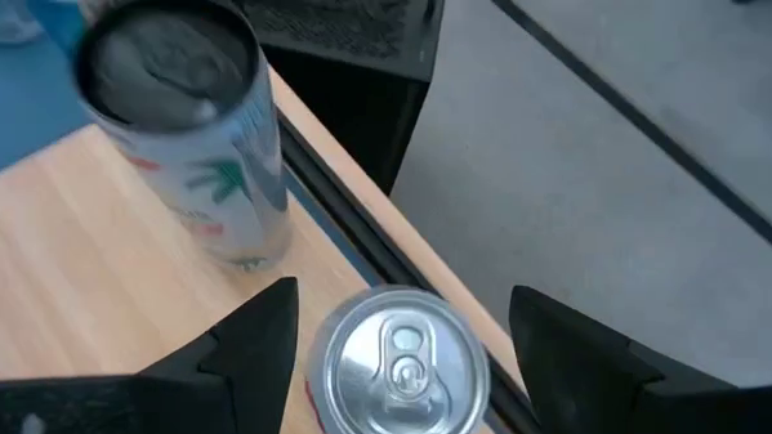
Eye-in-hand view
Prompt: Measure how far the can near <398, 365> sits above or below the gripper's centerline in the wrist view. In cm, please. Return JSON. Positive means up.
Response: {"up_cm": -3.1}

Prompt: Lateral offset, tool tip to the can near <398, 365>? In cm, please. Return JSON. Use signs: + is left.
Response: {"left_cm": 0.2}

Prompt: Forward gap along the tool axis between gripper tips and the can near <398, 365>? In cm, please. Return JSON.
Response: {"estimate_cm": 1.5}

